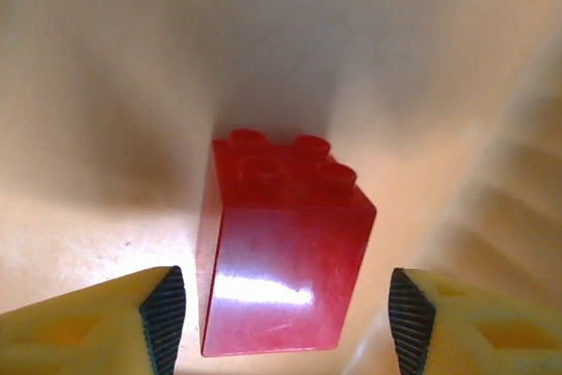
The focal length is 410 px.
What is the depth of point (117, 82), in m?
0.094
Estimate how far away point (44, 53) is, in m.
0.088
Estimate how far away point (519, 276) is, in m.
0.109
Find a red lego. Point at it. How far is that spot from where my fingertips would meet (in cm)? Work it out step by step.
Where the fingertips would meet: at (286, 288), depth ≈ 9.3 cm
Red lego: at (287, 217), depth ≈ 7.7 cm
Forward = object depth - fingertip depth = 7.7 - 9.3 = -1.6 cm
Right of the fingertips ≈ 0.0 cm
Down from the fingertips ≈ -1.9 cm
Straight-line distance = sqrt(forward^2 + right^2 + down^2) = sqrt((-1.6)^2 + 0.0^2 + (-1.9)^2) = 2.5 cm
